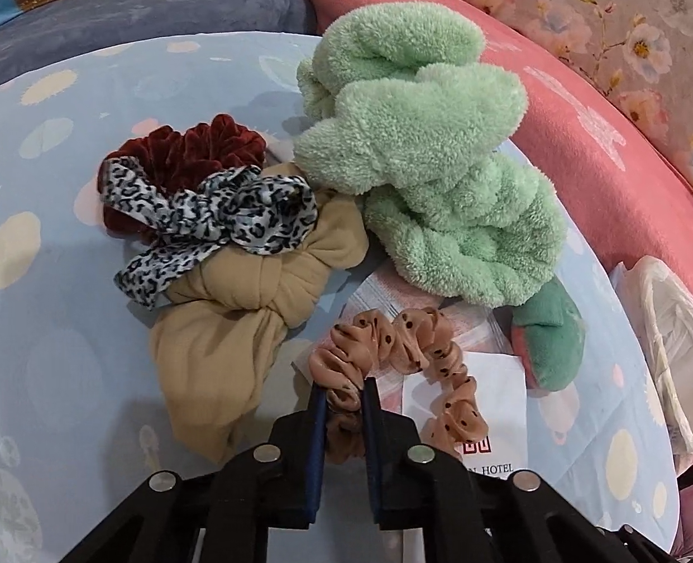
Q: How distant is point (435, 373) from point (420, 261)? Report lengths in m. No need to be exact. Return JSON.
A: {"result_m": 0.05}
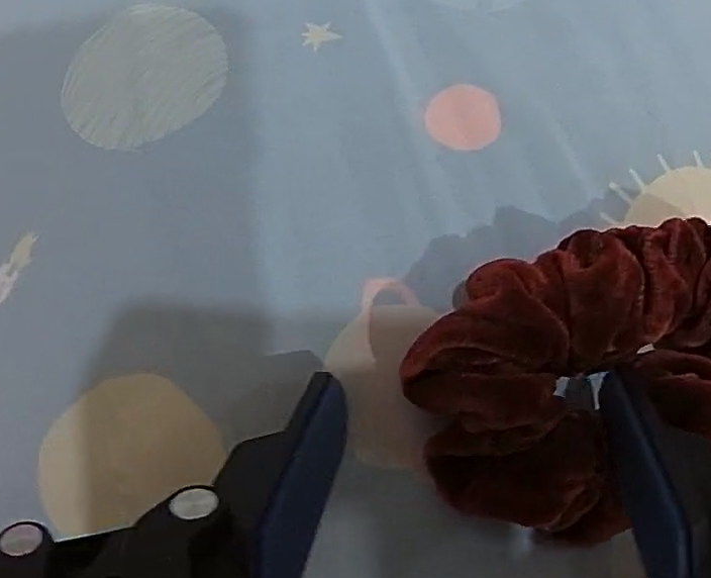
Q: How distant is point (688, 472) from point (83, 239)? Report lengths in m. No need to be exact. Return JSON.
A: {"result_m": 0.14}
